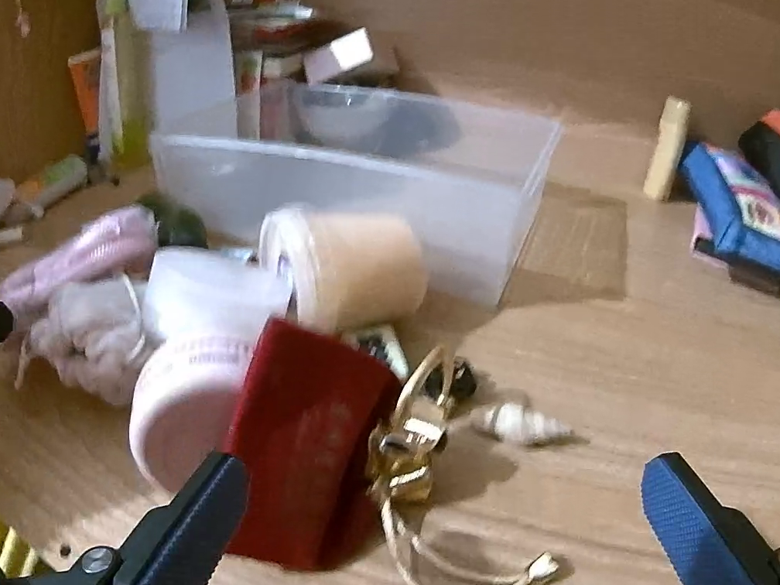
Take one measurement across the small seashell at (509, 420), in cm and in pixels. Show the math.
Physical size ≈ 3.8 cm
Endpoints: (476, 408), (559, 440)
Size in the image = √((559 − 476)² + (440 − 408)²) = 89 px
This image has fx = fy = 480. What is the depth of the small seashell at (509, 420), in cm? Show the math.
Depth = focal length × physical size ÷ size in the image = 480 × 3.8 ÷ 89 = 20.5 cm
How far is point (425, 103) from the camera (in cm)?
35.0
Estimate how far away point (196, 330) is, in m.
0.166
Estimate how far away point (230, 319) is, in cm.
17.4
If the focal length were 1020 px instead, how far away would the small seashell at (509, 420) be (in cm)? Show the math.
Depth = focal length × physical size ÷ size in the image = 1020 × 3.8 ÷ 89 = 43.6 cm
